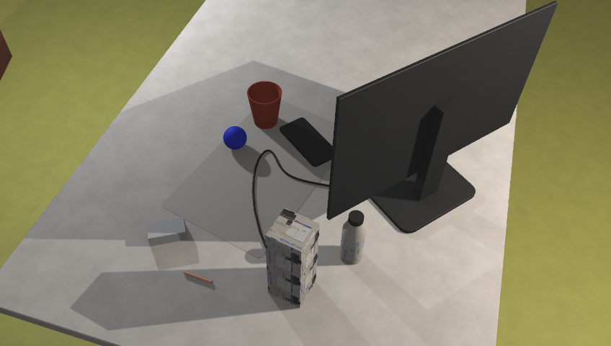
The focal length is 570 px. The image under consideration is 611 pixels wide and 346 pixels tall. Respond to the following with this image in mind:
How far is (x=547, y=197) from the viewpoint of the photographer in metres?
2.203

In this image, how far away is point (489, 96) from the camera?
1193mm

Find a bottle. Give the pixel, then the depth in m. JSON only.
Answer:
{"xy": [353, 238], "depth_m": 1.102}

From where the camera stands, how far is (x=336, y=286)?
1.140 meters

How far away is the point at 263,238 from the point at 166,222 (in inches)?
8.11

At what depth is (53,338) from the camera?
1.786 metres

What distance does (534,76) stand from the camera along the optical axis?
2686 millimetres

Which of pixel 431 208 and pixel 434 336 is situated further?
pixel 431 208

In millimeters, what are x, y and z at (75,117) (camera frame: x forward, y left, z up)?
(2439, 987, 239)

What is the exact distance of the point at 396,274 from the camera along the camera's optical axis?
1160mm

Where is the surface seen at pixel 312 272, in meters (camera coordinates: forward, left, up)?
(1.087, -0.013, -0.189)

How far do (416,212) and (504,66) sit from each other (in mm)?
356

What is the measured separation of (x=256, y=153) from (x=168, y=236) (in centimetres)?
30.8

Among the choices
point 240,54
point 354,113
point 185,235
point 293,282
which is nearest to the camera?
point 354,113

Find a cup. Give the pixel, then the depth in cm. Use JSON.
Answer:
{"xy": [264, 111], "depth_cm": 136.9}

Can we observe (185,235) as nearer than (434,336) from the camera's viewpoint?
No

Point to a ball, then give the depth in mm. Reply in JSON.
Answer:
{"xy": [235, 138], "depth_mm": 1337}

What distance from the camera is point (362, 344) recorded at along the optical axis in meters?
1.061

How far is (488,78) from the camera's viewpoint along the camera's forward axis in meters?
1.140

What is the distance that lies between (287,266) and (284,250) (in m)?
0.048
